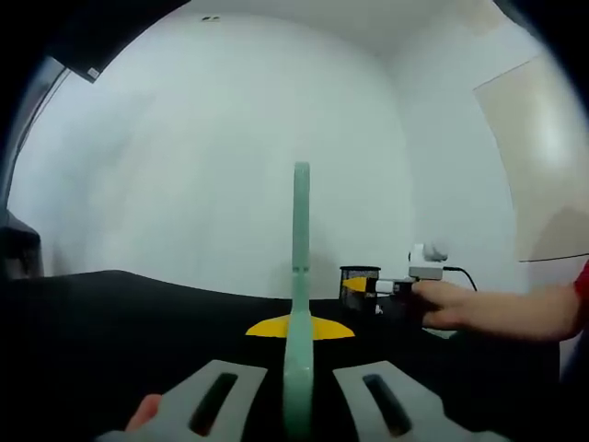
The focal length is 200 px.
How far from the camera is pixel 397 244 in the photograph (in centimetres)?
78.5

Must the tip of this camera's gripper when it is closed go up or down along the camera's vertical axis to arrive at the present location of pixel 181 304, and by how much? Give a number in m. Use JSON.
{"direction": "down", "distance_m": 0.115}

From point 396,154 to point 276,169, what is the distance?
62.6 cm

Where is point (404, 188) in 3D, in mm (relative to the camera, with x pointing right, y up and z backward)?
(502, 186, -838)

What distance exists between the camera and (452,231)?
2.025 ft

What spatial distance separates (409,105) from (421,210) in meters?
0.646

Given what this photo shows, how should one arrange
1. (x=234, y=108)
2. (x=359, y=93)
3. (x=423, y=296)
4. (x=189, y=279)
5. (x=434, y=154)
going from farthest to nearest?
(x=359, y=93)
(x=434, y=154)
(x=234, y=108)
(x=189, y=279)
(x=423, y=296)

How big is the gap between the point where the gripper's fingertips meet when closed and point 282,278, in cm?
50.1

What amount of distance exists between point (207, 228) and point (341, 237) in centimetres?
45.8

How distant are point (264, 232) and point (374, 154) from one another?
0.593m

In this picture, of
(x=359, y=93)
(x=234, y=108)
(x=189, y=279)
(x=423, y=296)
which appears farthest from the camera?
(x=359, y=93)

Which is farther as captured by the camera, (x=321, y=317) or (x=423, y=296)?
(x=321, y=317)

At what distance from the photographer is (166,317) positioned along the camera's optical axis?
0.243m

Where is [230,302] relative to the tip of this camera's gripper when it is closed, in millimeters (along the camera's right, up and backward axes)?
(-178, -143, -322)

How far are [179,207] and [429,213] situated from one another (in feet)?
3.273

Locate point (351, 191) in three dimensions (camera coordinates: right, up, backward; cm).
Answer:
(19.2, 13.3, -72.6)

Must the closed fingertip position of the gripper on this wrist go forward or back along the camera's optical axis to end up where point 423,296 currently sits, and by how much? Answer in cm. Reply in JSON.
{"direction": "forward", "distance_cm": 13.5}

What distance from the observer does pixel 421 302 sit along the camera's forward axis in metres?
0.265

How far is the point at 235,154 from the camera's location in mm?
590

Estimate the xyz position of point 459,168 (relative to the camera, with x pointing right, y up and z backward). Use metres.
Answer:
(0.666, 0.246, -0.585)

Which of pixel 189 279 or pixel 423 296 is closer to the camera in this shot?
pixel 423 296

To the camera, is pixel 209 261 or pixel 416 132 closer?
pixel 209 261

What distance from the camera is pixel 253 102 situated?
0.628 m

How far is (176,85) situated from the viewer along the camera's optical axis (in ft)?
1.701

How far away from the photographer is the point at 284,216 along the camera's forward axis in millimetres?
630

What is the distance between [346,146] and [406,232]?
47.3 centimetres

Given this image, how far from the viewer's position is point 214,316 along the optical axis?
1.053ft
